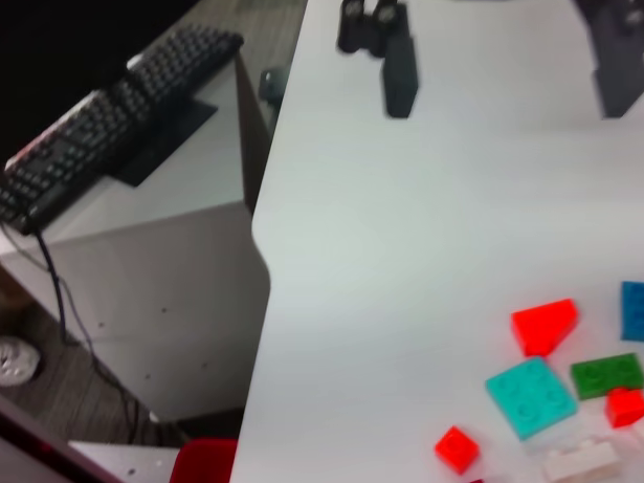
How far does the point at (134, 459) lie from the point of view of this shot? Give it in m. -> 0.922 m
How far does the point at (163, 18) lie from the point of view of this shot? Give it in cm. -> 84.8 cm
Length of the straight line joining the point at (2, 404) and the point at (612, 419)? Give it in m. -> 0.468 m
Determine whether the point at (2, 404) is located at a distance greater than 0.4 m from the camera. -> yes
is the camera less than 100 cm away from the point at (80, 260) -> yes
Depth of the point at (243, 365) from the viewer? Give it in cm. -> 100.6 cm
